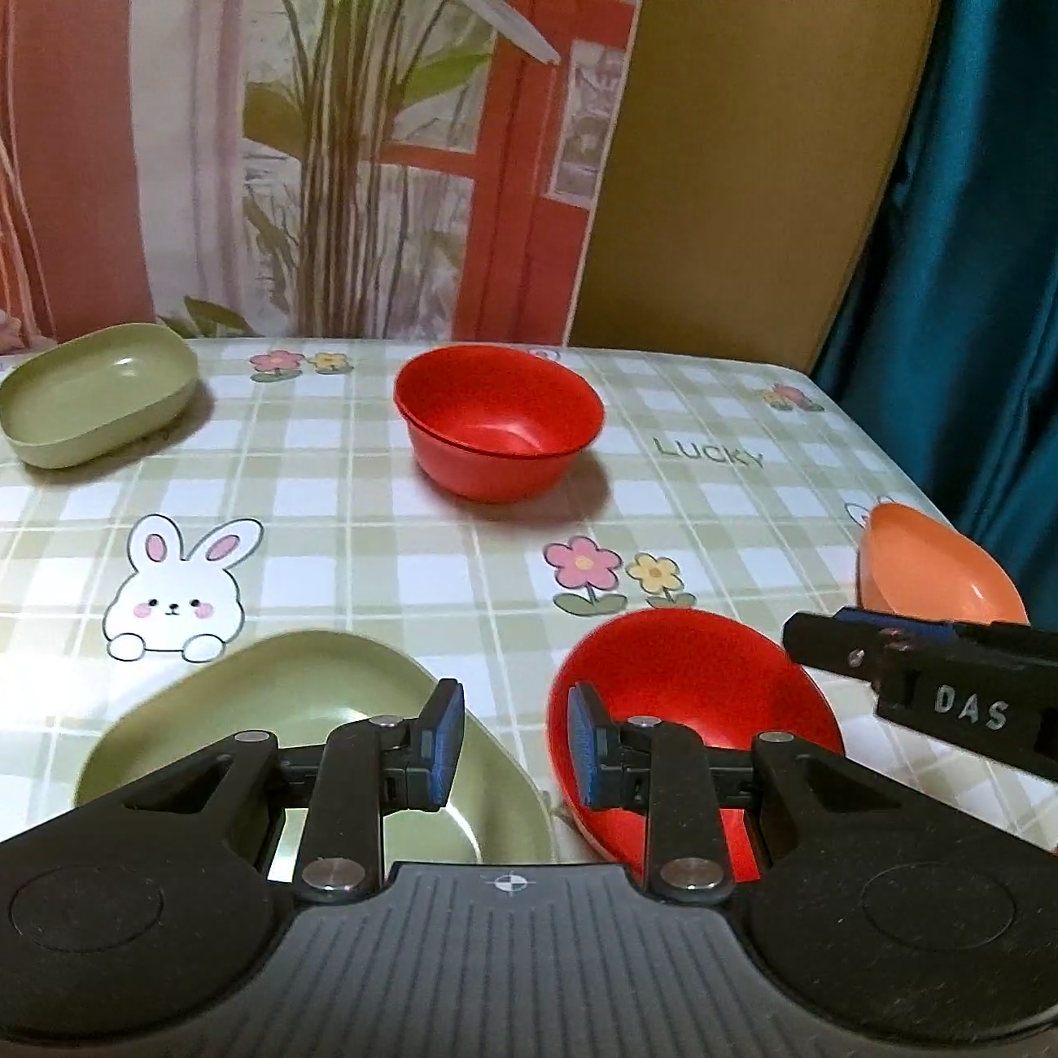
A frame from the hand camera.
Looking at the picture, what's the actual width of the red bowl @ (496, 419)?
Around 10.2 centimeters.

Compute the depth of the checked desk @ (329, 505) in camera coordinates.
Around 31.4 centimeters.

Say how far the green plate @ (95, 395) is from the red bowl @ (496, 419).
Around 27.7 centimeters.

